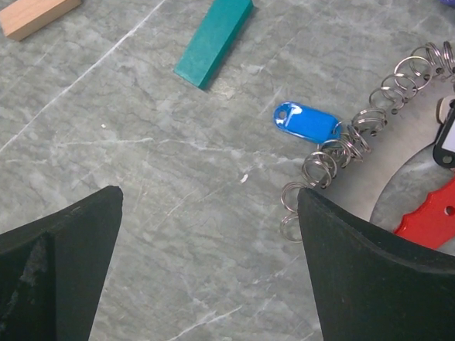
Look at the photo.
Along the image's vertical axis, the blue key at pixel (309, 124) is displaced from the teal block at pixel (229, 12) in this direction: down.
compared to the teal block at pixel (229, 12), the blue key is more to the right in this shot.
